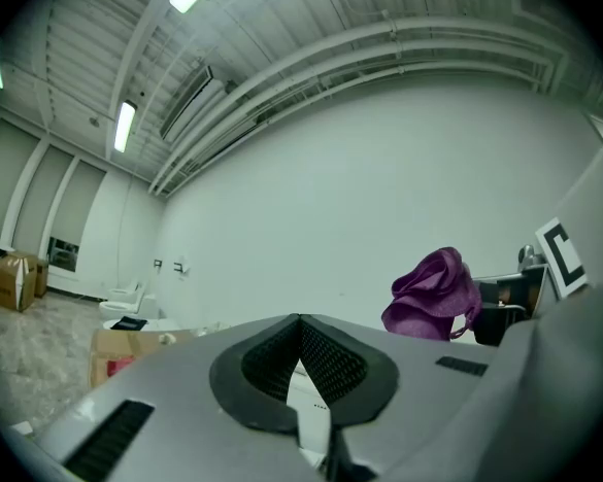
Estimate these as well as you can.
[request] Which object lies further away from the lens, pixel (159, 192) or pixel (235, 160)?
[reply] pixel (159, 192)
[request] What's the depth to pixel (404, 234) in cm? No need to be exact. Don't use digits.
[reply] sixty-five centimetres
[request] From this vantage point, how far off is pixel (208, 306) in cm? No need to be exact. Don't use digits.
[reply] one hundred fifteen centimetres
